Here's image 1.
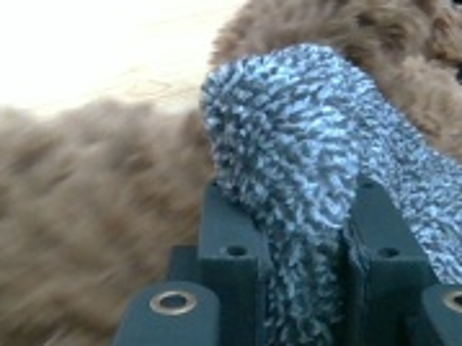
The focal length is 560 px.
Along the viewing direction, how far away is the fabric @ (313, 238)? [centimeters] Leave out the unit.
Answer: 9.2
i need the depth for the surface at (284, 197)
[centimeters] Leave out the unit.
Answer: 9.6
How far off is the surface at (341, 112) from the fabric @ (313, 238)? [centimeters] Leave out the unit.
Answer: 2.7
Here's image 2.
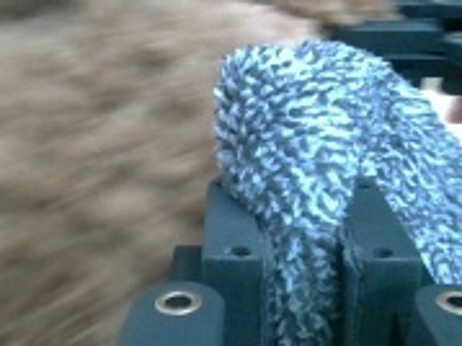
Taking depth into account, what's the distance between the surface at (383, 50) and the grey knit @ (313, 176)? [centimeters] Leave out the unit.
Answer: 12.1
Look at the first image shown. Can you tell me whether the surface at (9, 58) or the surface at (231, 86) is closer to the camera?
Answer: surface at (231, 86)
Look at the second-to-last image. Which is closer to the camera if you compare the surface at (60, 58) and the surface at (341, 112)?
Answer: surface at (341, 112)
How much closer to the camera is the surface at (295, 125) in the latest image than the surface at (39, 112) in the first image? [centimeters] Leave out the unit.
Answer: 20.6
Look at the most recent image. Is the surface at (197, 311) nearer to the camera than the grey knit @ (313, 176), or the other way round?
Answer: surface at (197, 311)
